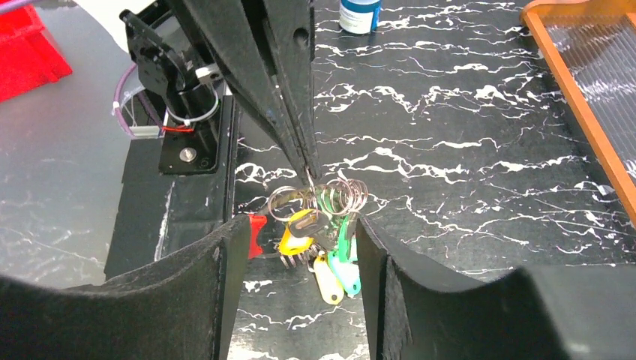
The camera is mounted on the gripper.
Input: Sideways, where's the yellow key at pixel (332, 292) compared to the fingertips? I need it in centimetres. Return JSON. Count right as positive.
Output: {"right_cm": 2.2}
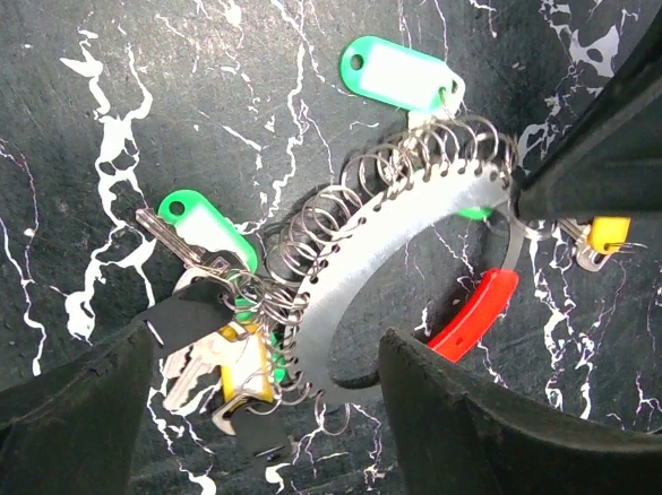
Input: Sideways, where's the yellow key at pixel (602, 241) compared to the fingertips? I need it in centimetres. Return JSON. Positive means right.
Output: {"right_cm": 17.2}
